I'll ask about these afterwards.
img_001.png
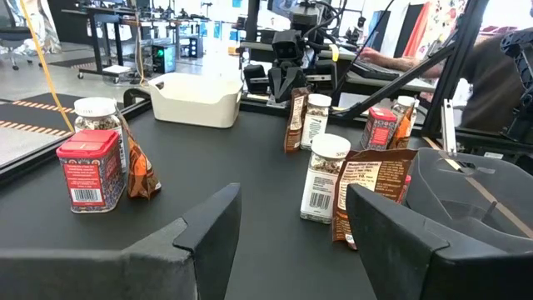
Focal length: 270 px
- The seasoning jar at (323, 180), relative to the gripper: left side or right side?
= right
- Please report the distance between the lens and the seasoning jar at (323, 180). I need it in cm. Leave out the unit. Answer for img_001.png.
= 31.9
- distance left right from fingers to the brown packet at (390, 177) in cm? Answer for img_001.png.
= right by 12.2
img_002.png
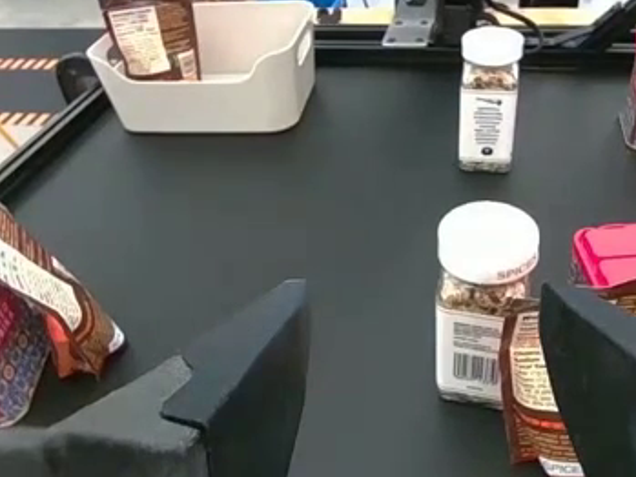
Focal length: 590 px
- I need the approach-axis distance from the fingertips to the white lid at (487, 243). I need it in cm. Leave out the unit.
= 14.6
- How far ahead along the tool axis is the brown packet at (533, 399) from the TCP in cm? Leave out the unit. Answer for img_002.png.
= 11.7
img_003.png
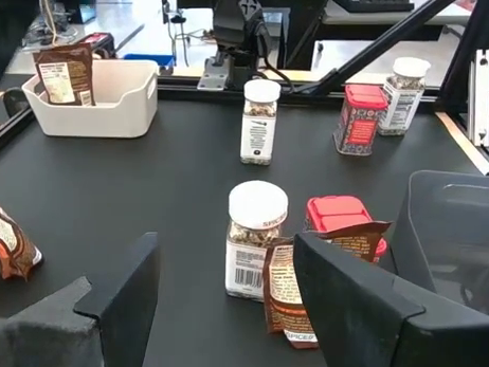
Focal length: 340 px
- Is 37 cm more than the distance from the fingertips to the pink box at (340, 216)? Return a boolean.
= True
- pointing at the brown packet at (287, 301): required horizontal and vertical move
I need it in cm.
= right by 6.0; down by 11.0
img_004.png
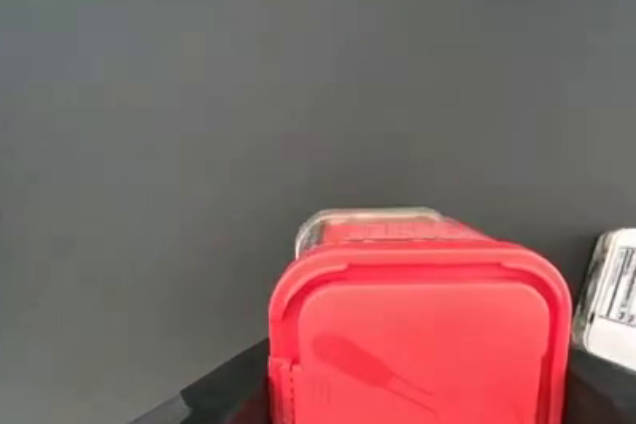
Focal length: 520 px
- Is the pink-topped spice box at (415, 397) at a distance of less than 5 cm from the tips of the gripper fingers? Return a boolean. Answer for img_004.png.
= True
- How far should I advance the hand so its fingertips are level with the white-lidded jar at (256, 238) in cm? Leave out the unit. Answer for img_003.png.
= 13.9
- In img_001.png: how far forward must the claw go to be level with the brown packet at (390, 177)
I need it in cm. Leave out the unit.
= 17.0
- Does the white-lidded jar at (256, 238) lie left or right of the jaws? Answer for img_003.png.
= right
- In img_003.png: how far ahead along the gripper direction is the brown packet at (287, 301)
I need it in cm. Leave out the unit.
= 12.0
